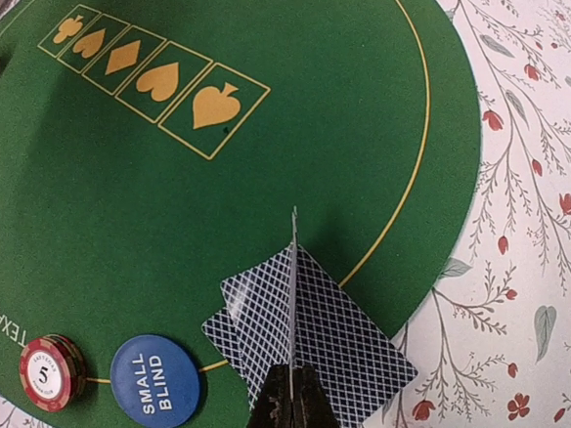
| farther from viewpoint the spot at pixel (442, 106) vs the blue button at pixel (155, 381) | the spot at pixel (442, 106) |
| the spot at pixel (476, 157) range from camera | 7 inches |
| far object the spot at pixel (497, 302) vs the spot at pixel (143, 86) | the spot at pixel (143, 86) |
